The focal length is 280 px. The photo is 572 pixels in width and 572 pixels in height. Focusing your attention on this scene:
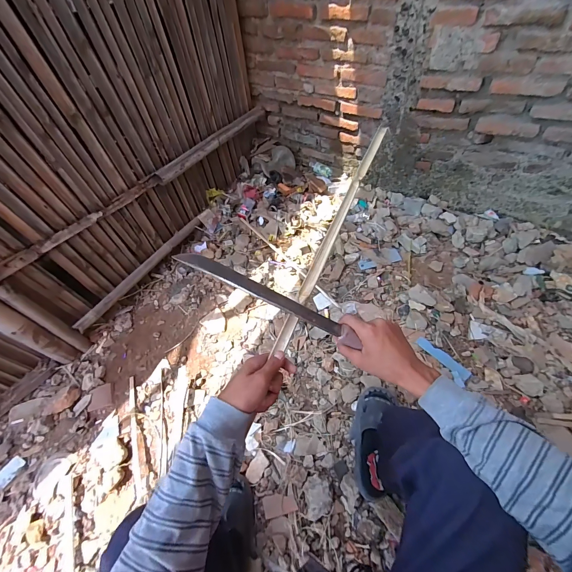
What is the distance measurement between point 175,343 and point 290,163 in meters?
1.23

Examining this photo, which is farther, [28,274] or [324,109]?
[324,109]

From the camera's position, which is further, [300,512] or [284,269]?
[284,269]

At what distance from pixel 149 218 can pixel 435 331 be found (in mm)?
1329

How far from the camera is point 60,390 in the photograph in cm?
108.3

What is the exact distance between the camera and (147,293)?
4.456ft

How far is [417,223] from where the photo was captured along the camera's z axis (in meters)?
1.46

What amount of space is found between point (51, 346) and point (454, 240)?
183.3 centimetres

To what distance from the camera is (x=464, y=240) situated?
4.534 ft

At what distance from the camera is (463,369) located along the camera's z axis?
99.1 cm

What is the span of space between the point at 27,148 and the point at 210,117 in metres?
0.80

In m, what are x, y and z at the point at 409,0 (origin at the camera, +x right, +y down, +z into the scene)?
(0.453, -1.044, 1.030)

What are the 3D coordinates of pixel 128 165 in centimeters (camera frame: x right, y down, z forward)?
(-63.7, -48.5, 113.5)

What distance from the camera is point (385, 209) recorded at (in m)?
1.51

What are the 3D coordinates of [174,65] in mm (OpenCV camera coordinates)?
(-459, -909, 1157)

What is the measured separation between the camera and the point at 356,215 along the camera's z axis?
1522 millimetres

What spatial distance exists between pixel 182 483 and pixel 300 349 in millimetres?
797

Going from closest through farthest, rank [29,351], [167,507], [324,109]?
[167,507], [29,351], [324,109]

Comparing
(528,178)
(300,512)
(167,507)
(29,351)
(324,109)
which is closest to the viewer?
(167,507)

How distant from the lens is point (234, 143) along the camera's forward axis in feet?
5.36

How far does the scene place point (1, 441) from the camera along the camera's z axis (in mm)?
1033

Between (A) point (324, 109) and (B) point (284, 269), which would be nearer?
(B) point (284, 269)

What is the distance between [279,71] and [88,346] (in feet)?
5.40
